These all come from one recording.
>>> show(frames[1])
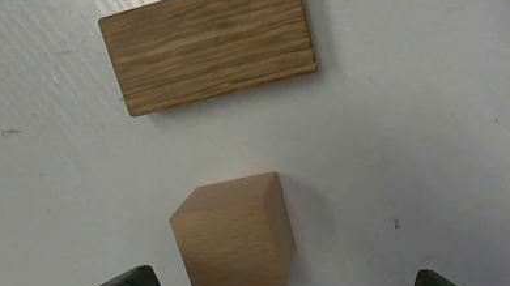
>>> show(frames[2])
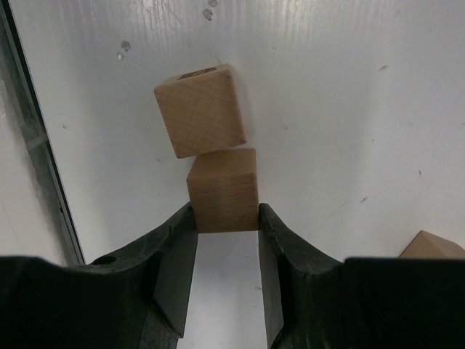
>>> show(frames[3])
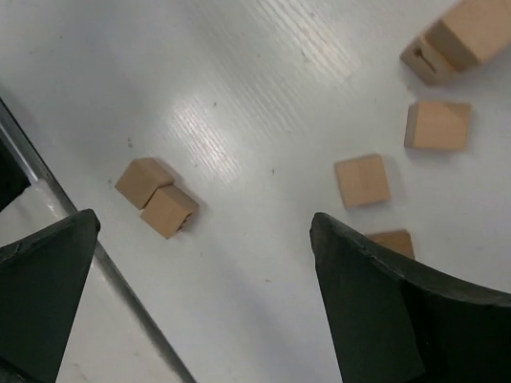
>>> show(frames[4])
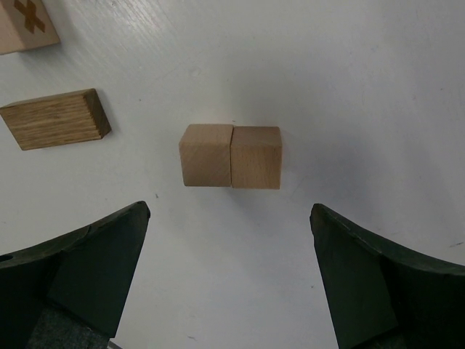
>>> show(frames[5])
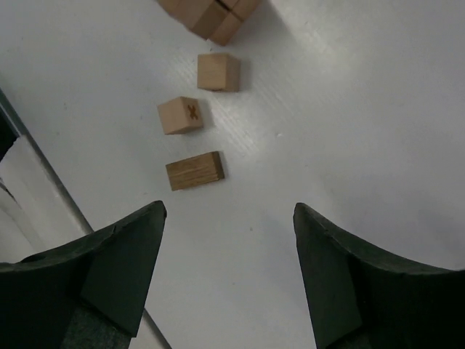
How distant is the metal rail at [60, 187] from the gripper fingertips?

349 millimeters

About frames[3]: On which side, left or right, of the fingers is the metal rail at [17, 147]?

left

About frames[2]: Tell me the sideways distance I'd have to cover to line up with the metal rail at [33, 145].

left by 98 millimeters

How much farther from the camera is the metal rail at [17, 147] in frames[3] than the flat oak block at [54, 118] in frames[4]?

186 millimeters

